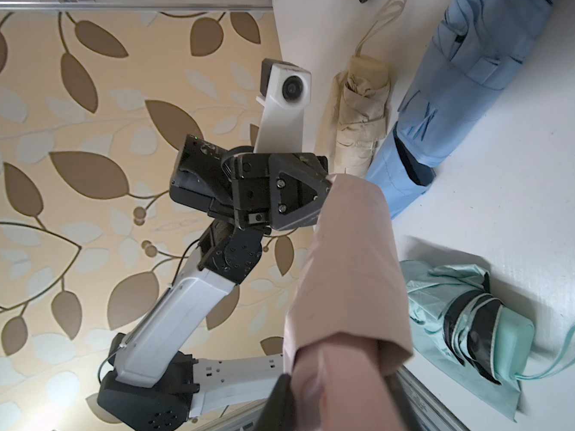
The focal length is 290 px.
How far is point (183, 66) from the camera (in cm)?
69.4
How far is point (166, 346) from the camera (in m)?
0.378
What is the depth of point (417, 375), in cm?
44.8
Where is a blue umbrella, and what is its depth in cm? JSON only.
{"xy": [498, 11], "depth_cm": 18.5}
